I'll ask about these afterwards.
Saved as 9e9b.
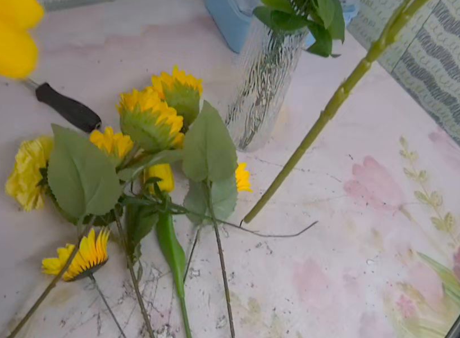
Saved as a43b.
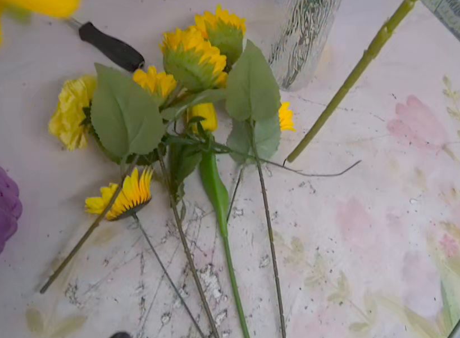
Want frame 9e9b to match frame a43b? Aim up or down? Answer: down
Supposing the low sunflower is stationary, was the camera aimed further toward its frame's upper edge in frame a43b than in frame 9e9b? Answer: no
